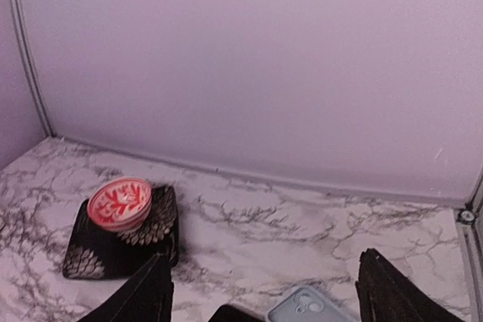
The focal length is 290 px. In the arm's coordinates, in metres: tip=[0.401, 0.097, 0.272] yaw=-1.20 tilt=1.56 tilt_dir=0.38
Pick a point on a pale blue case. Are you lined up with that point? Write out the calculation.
Pale blue case: at (305, 308)
Where the gripper would land if it went straight down: below the picture
Offset right in the picture ≈ 0.040 m
Offset up in the picture ≈ 0.116 m
Picture right, in the arm's axes = (cos(yaw), sin(yaw)) = (cos(-1.20), sin(-1.20)) = (0.362, -0.932)
Picture up, in the arm's axes = (-sin(yaw), cos(yaw)) = (0.932, 0.362)
Move = offset right * picture right + offset up * picture up = 0.040 * (0.362, -0.932) + 0.116 * (0.932, 0.362) = (0.123, 0.005) m
Goal = tip + move = (0.401, 0.097) + (0.123, 0.005) = (0.524, 0.102) m
Length of the move = sqrt(0.123^2 + 0.005^2) = 0.123 m
Lined up (within 0.02 m)? 0.123 >= 0.02, so no
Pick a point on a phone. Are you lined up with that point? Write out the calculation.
Phone: at (228, 316)
Where the gripper would land if it went straight down: below the picture
Offset right in the picture ≈ -0.056 m
Offset up in the picture ≈ 0.102 m
Picture right, in the arm's axes = (cos(yaw), sin(yaw)) = (cos(-1.20), sin(-1.20)) = (0.362, -0.932)
Picture up, in the arm's axes = (-sin(yaw), cos(yaw)) = (0.932, 0.362)
Move = offset right * picture right + offset up * picture up = -0.056 * (0.362, -0.932) + 0.102 * (0.932, 0.362) = (0.075, 0.089) m
Goal = tip + move = (0.401, 0.097) + (0.075, 0.089) = (0.476, 0.186) m
Length of the move = sqrt(0.075^2 + 0.089^2) = 0.116 m
Lined up (within 0.02 m)? 0.116 >= 0.02, so no
